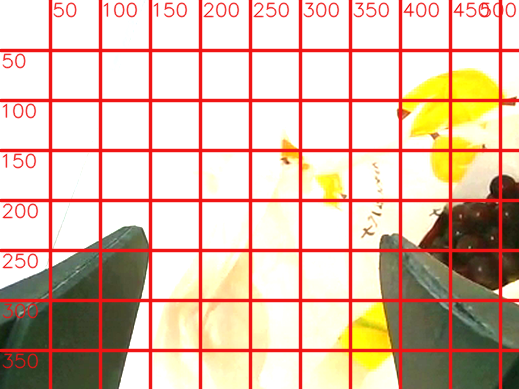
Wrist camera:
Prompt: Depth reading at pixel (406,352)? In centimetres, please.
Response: Approx. 11.6 cm

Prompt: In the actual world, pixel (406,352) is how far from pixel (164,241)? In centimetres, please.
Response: Approx. 48.7 cm

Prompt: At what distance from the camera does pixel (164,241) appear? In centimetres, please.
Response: Approx. 58.3 cm

